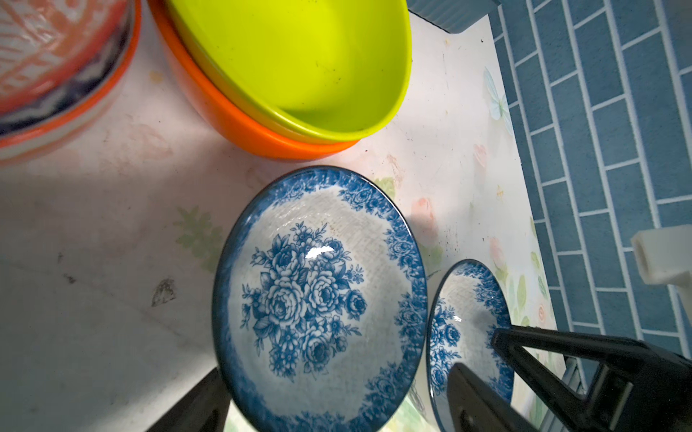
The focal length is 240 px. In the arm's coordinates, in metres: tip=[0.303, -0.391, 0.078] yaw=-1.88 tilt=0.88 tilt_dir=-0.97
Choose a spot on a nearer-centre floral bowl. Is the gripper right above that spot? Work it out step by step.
Nearer-centre floral bowl: at (318, 296)
Going straight down, the gripper lands at: (296, 348)
Gap right in the picture ≈ 0.015 m
Gap up in the picture ≈ 0.023 m
Picture right, in the arm's axes = (cos(yaw), sin(yaw)) = (cos(-1.88), sin(-1.88)) = (-0.304, -0.953)
Picture up, in the arm's axes = (-sin(yaw), cos(yaw)) = (0.953, -0.304)
Move = gap right * picture right + gap up * picture up = 0.015 * (-0.304, -0.953) + 0.023 * (0.953, -0.304) = (0.017, -0.021) m
Target = tip + move = (0.303, -0.391) + (0.017, -0.021) = (0.320, -0.412) m
Distance to move = sqrt(0.017^2 + (-0.021)^2) = 0.027 m
Lined up (within 0.02 m)? 0.027 >= 0.02, so no
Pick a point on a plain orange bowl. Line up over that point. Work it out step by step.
Plain orange bowl: at (239, 116)
Going straight down, the gripper lands at: (296, 348)
Gap right in the picture ≈ -0.042 m
Gap up in the picture ≈ 0.089 m
Picture right, in the arm's axes = (cos(yaw), sin(yaw)) = (cos(-1.88), sin(-1.88)) = (-0.304, -0.953)
Picture up, in the arm's axes = (-sin(yaw), cos(yaw)) = (0.953, -0.304)
Move = gap right * picture right + gap up * picture up = -0.042 * (-0.304, -0.953) + 0.089 * (0.953, -0.304) = (0.098, 0.013) m
Target = tip + move = (0.303, -0.391) + (0.098, 0.013) = (0.401, -0.378) m
Distance to move = sqrt(0.098^2 + 0.013^2) = 0.099 m
Lined up before the move (within 0.02 m)? 0.099 >= 0.02, so no
